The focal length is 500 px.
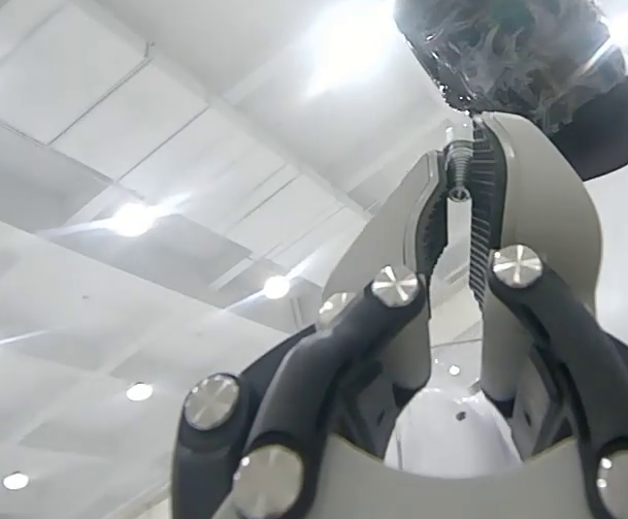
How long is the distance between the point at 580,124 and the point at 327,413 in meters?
0.327

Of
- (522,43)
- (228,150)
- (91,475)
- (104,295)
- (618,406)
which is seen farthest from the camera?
(91,475)

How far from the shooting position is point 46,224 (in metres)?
5.828

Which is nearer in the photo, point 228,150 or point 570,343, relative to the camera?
point 570,343

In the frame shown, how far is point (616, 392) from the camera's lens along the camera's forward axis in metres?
0.066

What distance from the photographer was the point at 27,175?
5593mm

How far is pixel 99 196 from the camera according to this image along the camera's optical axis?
5.644 m

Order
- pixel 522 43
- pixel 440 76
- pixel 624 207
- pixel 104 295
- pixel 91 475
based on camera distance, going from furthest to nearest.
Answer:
pixel 91 475 → pixel 104 295 → pixel 440 76 → pixel 522 43 → pixel 624 207

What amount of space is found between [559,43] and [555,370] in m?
0.319

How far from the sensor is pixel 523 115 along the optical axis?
1.104ft

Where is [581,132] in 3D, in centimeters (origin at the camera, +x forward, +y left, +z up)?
(31.5, -19.2, 8.8)

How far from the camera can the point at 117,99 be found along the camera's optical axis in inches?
191.77

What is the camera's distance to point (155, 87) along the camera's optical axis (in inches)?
187.60

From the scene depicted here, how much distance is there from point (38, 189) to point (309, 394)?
20.756ft

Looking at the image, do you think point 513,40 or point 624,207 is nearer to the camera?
point 624,207

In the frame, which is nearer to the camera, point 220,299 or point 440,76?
point 440,76

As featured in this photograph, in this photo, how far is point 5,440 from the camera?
7228mm

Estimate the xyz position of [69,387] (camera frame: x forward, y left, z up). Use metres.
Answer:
(7.006, 2.804, -1.453)

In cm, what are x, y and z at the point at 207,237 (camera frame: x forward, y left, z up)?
(623.5, 115.3, 28.3)

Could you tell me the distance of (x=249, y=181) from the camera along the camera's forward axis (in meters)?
5.689

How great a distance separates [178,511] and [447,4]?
365mm

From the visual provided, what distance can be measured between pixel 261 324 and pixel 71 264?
2.406 m

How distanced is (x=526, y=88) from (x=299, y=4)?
180.47 inches
